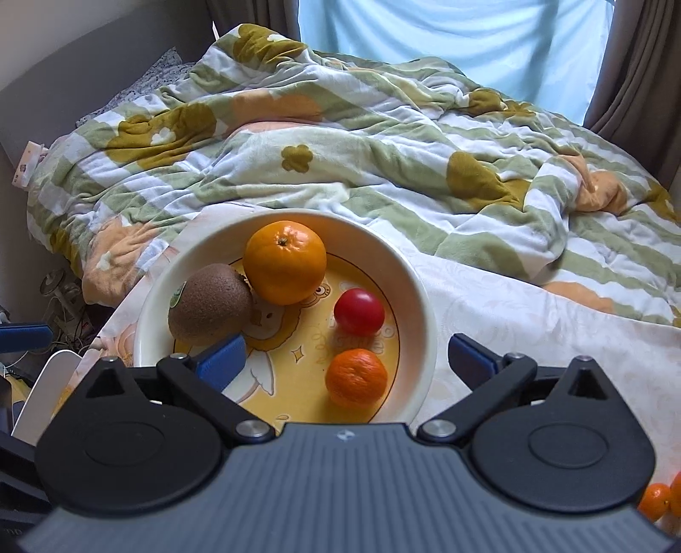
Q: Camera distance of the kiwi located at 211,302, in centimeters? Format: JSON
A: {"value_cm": 18.2}
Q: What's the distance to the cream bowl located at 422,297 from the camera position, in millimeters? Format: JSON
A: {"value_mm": 191}
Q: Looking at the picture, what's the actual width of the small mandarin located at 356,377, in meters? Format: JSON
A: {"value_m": 0.035}
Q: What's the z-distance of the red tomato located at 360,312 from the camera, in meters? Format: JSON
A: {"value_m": 0.193}
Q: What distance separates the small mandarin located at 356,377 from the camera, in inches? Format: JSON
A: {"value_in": 6.4}
